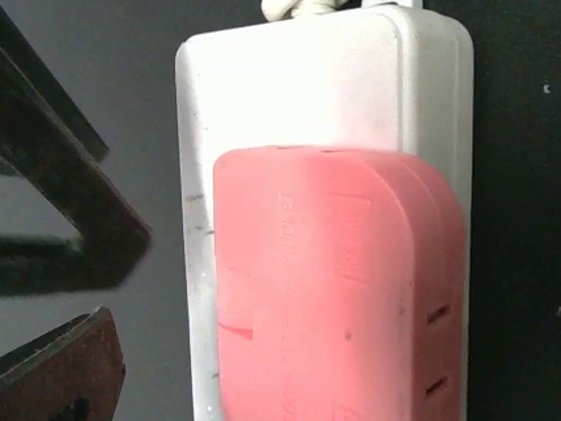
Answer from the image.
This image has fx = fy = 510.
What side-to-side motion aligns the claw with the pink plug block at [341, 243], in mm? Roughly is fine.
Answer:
left by 2
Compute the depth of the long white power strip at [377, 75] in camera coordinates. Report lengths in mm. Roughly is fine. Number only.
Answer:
101
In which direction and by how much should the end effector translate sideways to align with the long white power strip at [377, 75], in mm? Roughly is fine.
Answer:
right by 4
